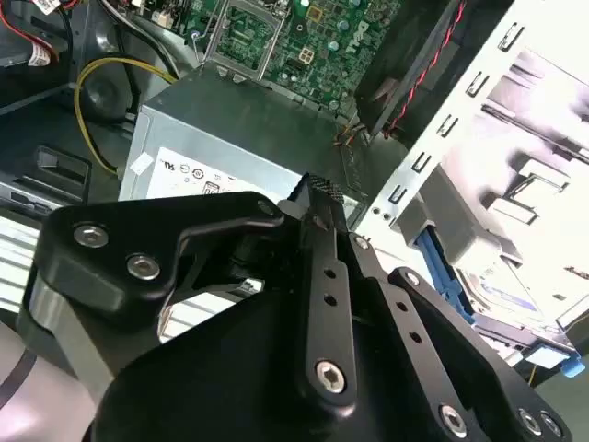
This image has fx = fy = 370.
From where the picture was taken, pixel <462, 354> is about 4 in away.
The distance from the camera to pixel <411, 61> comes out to 8 in.
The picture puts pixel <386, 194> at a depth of 8 in.
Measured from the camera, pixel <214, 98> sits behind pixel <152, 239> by 7 in.
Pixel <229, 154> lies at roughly 8 in from the camera.
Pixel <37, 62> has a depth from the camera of 10 in.
